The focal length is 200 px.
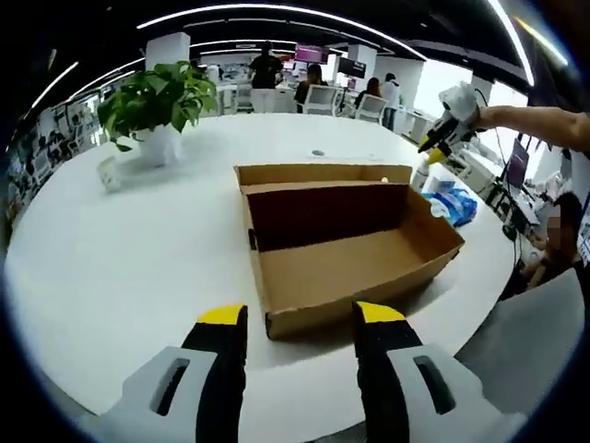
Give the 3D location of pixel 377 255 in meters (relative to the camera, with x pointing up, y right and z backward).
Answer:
(-0.059, 0.124, -0.300)

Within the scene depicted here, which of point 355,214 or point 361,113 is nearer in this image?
point 355,214

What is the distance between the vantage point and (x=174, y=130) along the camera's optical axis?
411mm

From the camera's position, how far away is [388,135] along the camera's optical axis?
96.0 cm

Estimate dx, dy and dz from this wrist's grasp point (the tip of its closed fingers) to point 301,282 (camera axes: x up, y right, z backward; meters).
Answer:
(-0.034, 0.002, -0.126)

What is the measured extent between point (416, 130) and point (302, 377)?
5111 mm

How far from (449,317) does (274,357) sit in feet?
0.90

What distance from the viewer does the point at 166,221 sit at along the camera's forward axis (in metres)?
0.30

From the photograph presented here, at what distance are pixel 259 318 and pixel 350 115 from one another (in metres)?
3.45

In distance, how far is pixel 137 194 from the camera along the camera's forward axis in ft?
1.12

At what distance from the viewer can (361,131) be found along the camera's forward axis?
0.89 m

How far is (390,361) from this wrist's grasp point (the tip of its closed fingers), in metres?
0.08

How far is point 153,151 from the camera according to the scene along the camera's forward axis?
40.2 centimetres

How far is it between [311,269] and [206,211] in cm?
21.6

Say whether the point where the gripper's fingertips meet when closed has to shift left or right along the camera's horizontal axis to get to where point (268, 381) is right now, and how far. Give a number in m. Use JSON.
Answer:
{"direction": "left", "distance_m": 0.033}

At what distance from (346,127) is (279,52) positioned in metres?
6.05

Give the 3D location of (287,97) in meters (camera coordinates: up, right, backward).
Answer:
(1.957, -0.239, -2.691)

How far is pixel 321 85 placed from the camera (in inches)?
84.32

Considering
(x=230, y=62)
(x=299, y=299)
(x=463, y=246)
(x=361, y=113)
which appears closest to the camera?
(x=299, y=299)

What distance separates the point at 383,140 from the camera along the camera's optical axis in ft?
2.75

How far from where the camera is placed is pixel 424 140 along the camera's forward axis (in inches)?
13.69

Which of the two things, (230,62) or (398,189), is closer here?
(398,189)

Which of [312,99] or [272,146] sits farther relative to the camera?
[312,99]

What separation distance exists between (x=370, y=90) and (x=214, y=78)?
4045 millimetres

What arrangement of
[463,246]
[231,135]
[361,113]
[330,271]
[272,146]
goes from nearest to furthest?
[330,271] → [463,246] → [272,146] → [231,135] → [361,113]

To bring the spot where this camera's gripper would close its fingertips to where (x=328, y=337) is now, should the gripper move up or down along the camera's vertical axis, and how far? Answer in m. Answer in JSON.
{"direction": "down", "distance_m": 0.089}

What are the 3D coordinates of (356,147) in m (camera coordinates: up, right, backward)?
(0.271, 0.204, -0.679)
